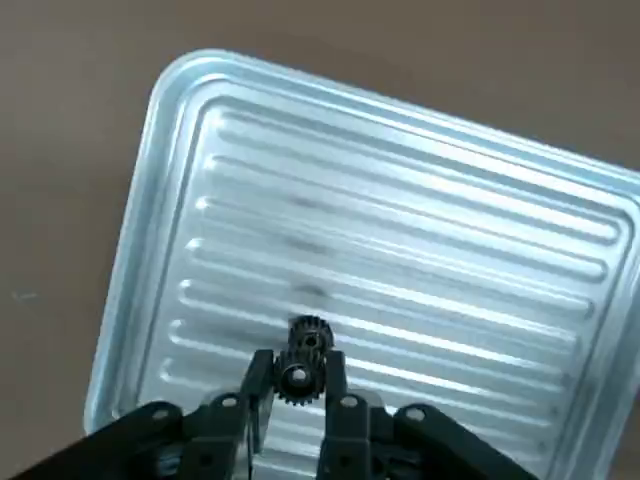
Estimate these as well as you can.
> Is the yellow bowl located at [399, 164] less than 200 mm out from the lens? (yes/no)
not in frame
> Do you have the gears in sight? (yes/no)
yes
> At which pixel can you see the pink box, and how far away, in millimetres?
not in the image
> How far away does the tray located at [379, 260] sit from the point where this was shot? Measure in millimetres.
roughly 187 mm
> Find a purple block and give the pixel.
not in view
